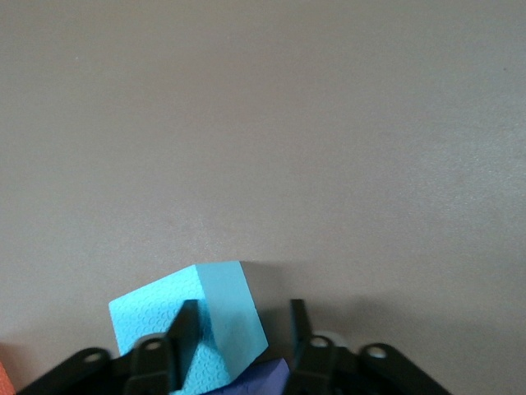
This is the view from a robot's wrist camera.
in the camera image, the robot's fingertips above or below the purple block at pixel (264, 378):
Above
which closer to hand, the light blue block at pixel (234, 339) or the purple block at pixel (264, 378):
The light blue block
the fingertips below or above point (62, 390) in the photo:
Above
